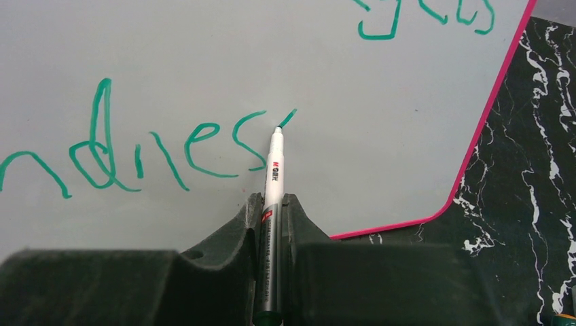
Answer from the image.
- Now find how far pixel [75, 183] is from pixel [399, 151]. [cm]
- Best guess: 22.7 cm.
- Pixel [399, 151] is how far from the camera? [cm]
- 22.9 cm, roughly.
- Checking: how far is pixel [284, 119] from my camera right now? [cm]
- It's about 19.3 cm away.
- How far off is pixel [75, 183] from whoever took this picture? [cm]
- 18.5 cm, roughly.
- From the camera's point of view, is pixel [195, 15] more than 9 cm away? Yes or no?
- yes
